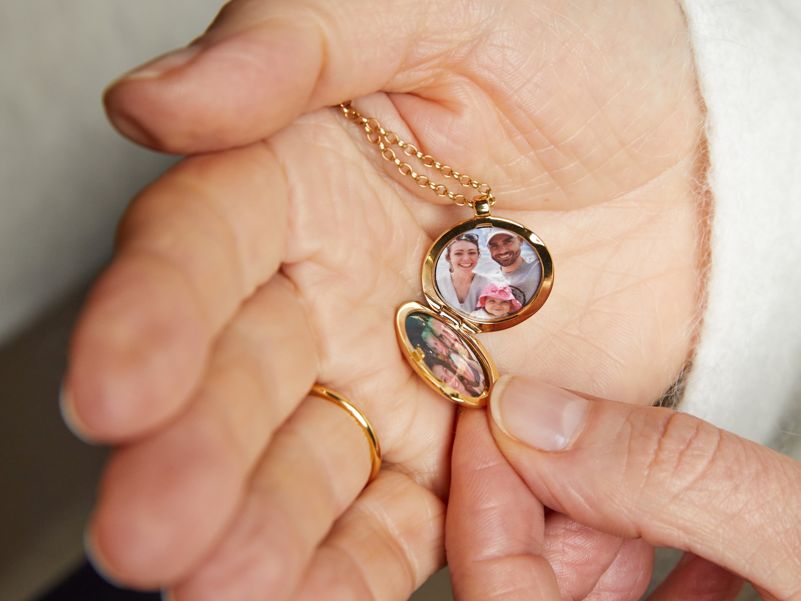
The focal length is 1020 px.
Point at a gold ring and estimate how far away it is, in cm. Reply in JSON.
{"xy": [359, 421], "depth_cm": 16.8}
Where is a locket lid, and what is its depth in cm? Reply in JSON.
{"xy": [486, 285], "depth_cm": 18.8}
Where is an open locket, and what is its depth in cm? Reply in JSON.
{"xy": [485, 305], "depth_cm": 18.9}
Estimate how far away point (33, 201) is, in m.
0.210
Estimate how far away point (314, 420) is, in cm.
16.0
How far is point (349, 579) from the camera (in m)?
0.153
